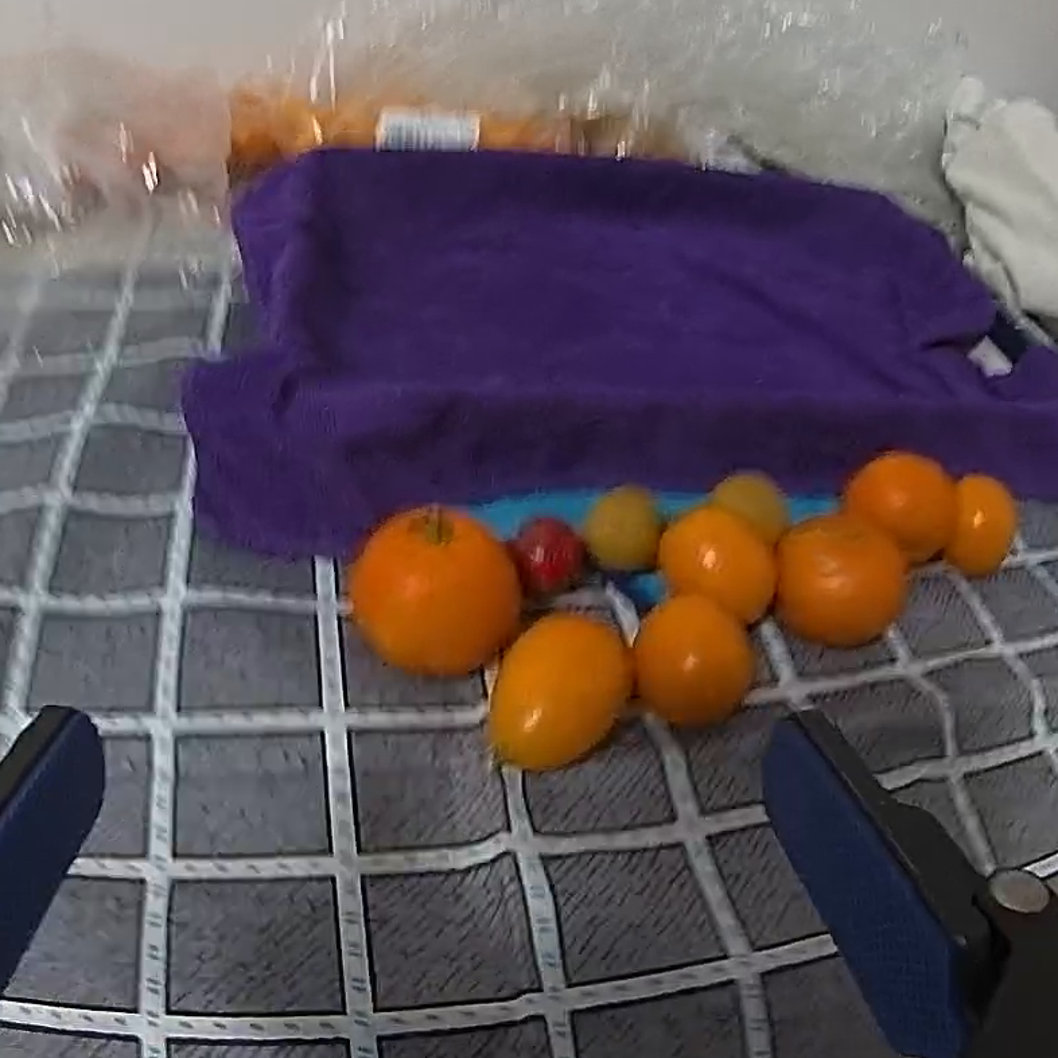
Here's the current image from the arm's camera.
<question>Would you mind estimating how wide the bigger orange located at (435, 591) is? No need to be exact.</question>
<answer>4 cm.</answer>
<question>Can you see whether the grey checked cover located at (353, 1010) or the white cloth located at (1041, 190) is farther from the camera?</question>
<answer>The white cloth.</answer>
